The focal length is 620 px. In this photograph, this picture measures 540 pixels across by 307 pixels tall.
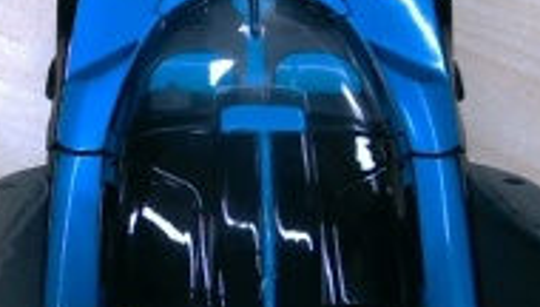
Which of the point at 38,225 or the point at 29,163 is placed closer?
the point at 38,225

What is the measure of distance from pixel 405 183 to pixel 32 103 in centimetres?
8.0

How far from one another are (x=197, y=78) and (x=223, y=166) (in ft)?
0.043

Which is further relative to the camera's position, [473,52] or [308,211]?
[473,52]

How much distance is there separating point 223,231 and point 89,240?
0.017 m

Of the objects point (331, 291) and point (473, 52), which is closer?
point (331, 291)

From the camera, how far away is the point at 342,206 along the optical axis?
76 millimetres

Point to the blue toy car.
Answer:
[257,183]

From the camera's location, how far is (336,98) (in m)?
0.080

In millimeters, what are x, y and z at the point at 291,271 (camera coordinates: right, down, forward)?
(2, 14, 71)

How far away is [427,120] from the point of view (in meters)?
0.084

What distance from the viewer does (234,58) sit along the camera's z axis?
0.081m

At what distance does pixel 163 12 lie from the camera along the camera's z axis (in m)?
0.084

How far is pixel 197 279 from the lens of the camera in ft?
0.233

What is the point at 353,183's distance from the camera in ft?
0.252

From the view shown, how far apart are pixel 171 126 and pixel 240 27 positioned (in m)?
0.017

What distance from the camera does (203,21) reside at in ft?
0.274

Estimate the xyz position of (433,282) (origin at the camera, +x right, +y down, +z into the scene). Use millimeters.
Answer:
(19, 16, 77)
